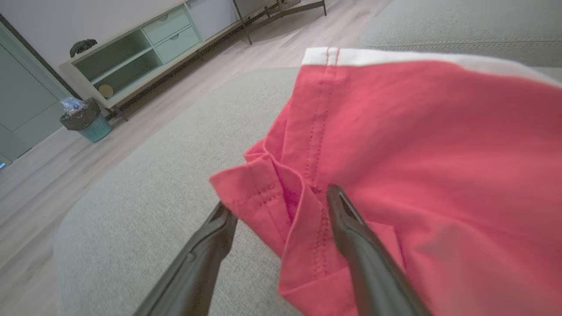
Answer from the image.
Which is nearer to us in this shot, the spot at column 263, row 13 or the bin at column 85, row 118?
the bin at column 85, row 118

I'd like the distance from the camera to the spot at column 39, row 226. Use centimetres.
103.7 centimetres

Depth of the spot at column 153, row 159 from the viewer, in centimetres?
32.2 centimetres

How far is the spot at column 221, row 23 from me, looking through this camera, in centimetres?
205.5 centimetres

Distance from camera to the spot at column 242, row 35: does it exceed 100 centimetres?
yep

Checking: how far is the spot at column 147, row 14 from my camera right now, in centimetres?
179.3 centimetres

